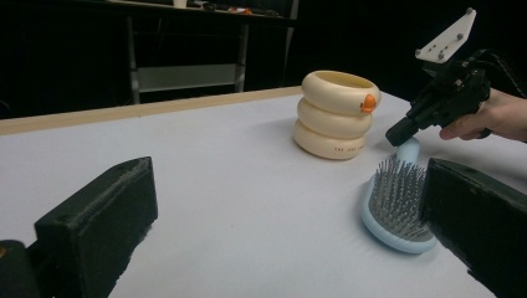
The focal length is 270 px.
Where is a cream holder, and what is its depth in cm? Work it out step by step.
Position in the image: (339, 102)
Edges: (297, 107), (371, 123)
Size in pixels = sqrt((371 - 297)^2 + (123 - 107)^2) = 76 px
Actual size: about 9.7 cm
Distance from the camera = focal length * actual size / size in pixels = 270 * 9.7 / 76 = 34.5 cm
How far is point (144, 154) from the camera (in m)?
0.319
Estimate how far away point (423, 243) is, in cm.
22.9
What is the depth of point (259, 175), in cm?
31.3
